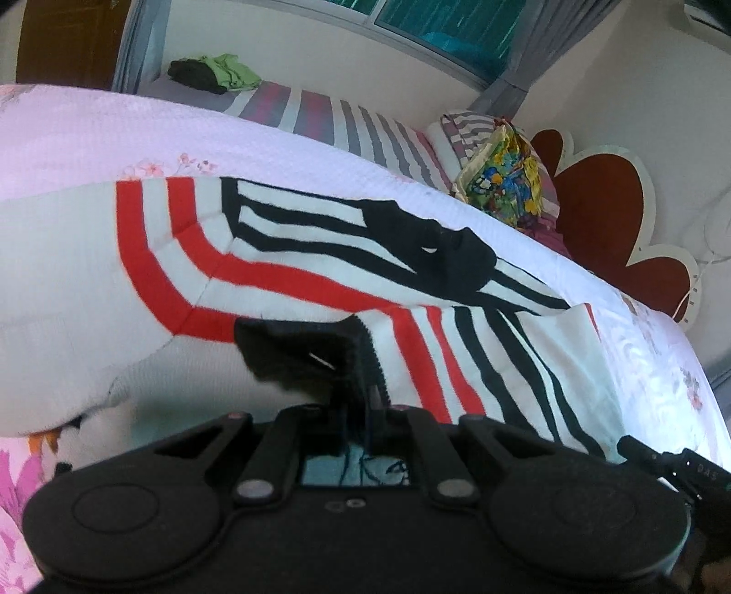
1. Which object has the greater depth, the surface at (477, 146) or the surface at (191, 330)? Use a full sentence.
Comparing the surface at (191, 330) and the surface at (477, 146), the more distant object is the surface at (477, 146).
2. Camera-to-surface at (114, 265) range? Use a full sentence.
Relative to the camera, the surface at (114, 265) sits at a depth of 15.1 centimetres.
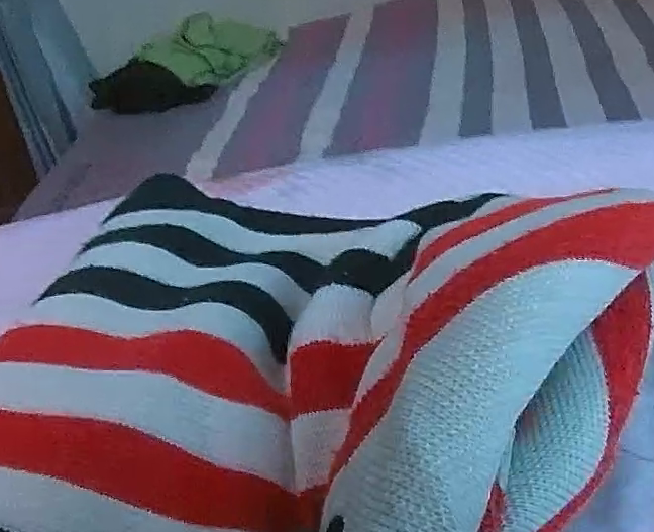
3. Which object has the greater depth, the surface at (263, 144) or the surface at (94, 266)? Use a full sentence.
Comparing the surface at (94, 266) and the surface at (263, 144), the more distant object is the surface at (263, 144).
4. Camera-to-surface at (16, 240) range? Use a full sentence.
Relative to the camera, the surface at (16, 240) sits at a depth of 51.5 centimetres.
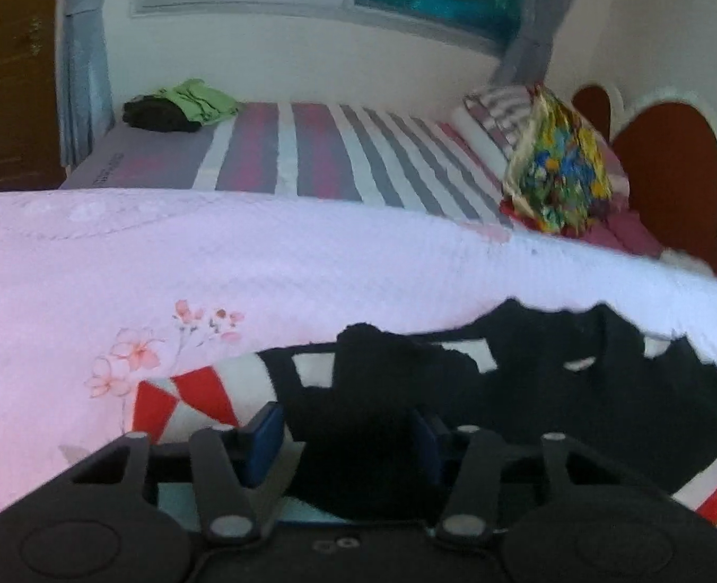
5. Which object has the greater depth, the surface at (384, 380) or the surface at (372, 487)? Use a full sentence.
Comparing the surface at (372, 487) and the surface at (384, 380), the more distant object is the surface at (384, 380).
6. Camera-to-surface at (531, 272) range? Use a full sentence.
Relative to the camera, the surface at (531, 272) sits at a depth of 30.2 centimetres.
